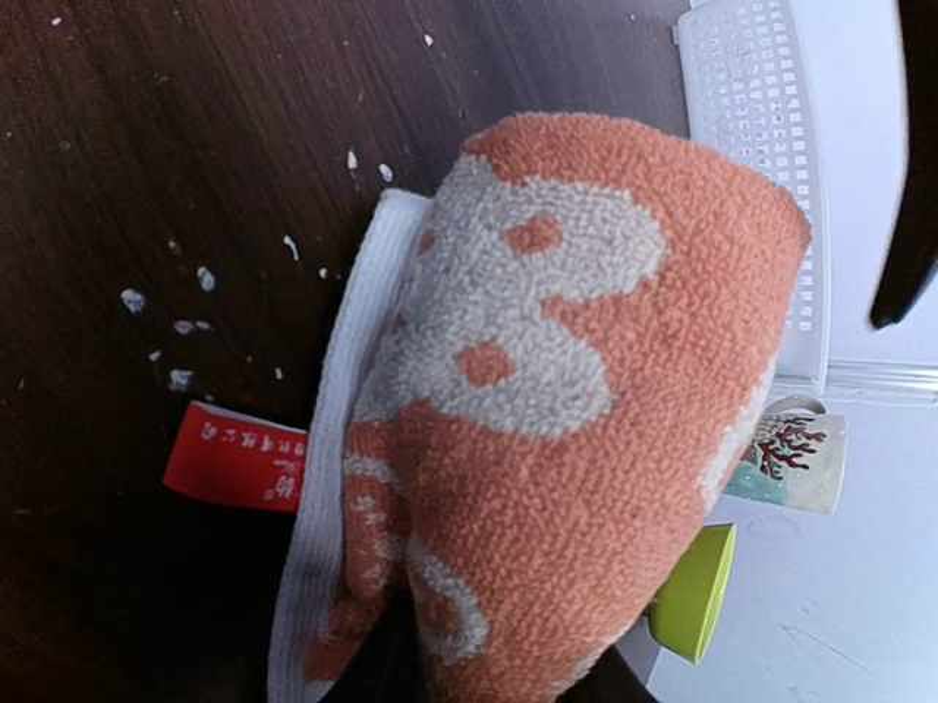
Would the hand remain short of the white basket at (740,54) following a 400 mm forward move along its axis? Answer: no
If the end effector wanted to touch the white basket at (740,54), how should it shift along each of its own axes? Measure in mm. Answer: Using the gripper's own axes, the move from the fingertips to the white basket at (740,54) is 198 mm to the right, 173 mm up and 297 mm forward.
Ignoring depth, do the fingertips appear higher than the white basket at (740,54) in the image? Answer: No.
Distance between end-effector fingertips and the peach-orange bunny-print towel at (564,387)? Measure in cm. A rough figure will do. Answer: Straight-line range from the fingertips to the peach-orange bunny-print towel at (564,387): 6 cm.
